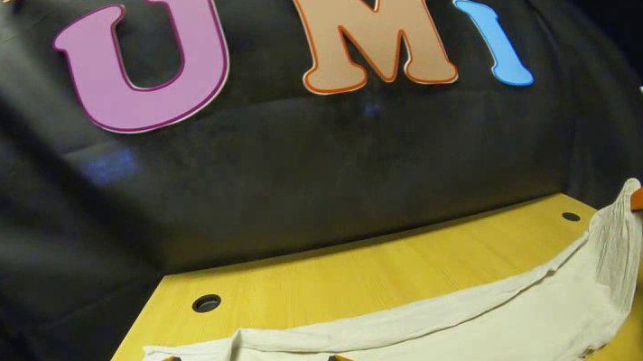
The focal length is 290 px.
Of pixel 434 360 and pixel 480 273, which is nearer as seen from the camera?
pixel 434 360

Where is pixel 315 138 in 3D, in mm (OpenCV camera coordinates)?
(-8, -78, 473)

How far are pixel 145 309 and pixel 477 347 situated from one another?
574mm

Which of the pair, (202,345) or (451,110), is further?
(451,110)

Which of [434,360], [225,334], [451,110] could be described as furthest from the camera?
[451,110]

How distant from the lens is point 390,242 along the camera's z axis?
1.930 feet

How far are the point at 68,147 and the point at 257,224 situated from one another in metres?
0.391

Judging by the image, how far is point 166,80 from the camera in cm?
39.0

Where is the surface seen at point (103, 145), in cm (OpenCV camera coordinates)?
(-35.8, -8.8, 38.8)

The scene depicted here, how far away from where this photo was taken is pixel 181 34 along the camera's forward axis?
0.367m

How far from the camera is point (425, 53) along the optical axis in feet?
1.522

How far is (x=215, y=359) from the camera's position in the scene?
0.287 meters

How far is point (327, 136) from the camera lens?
475mm

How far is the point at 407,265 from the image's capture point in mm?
498

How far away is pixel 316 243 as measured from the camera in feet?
1.841

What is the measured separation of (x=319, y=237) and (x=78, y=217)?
479mm

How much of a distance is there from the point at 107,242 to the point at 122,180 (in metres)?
0.153

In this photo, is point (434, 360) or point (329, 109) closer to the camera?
point (434, 360)

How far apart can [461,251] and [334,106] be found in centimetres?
38.5

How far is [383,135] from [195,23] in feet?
1.213

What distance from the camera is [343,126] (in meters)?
0.476

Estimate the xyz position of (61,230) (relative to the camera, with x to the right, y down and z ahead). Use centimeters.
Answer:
(-49.2, 8.3, 38.2)

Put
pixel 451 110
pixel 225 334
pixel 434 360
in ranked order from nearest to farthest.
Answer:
pixel 434 360 → pixel 225 334 → pixel 451 110
